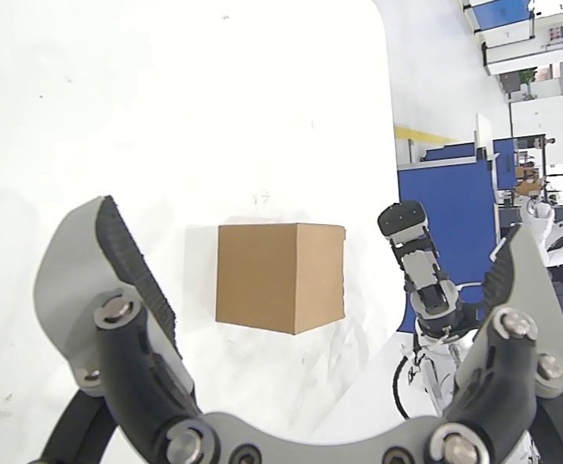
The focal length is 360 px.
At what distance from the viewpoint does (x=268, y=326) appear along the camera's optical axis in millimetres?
286

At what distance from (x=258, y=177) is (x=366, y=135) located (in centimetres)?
28.0

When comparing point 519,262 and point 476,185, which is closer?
point 519,262

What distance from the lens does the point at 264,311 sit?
0.288m

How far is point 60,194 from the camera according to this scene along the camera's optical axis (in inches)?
8.44

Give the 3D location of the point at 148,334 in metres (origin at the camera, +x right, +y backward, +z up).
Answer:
(-0.029, -0.082, -0.022)

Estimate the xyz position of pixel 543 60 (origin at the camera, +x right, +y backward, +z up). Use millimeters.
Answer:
(3843, -4740, 2527)

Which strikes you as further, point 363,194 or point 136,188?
point 363,194

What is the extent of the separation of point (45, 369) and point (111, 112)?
0.509ft

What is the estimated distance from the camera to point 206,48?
300 millimetres

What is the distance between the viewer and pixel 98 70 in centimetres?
22.9

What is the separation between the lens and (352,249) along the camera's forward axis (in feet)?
1.698

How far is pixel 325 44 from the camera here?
1.509 feet

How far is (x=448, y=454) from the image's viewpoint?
0.184 ft

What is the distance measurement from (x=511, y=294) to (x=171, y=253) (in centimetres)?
23.5

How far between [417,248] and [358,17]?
1.256ft

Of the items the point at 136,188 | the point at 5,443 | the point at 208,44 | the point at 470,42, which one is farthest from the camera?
the point at 470,42

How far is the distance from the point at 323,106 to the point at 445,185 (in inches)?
32.17

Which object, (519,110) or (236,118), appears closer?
(236,118)

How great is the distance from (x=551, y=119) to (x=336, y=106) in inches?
262.90

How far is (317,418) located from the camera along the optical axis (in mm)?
434

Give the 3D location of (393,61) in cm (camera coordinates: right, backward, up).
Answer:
(86.6, -266.6, 132.4)

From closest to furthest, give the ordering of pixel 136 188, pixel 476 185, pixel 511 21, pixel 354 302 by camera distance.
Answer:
pixel 136 188, pixel 354 302, pixel 476 185, pixel 511 21
